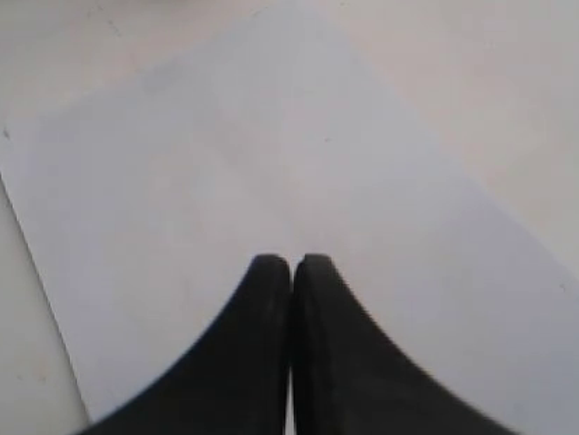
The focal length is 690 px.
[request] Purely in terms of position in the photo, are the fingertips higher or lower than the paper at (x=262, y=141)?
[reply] lower
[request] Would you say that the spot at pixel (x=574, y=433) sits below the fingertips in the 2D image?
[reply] yes
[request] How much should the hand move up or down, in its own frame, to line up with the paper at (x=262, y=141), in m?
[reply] down 0.061 m
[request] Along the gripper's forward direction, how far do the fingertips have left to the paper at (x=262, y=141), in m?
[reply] roughly 0.273 m
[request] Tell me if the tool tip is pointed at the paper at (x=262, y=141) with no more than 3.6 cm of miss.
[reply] no
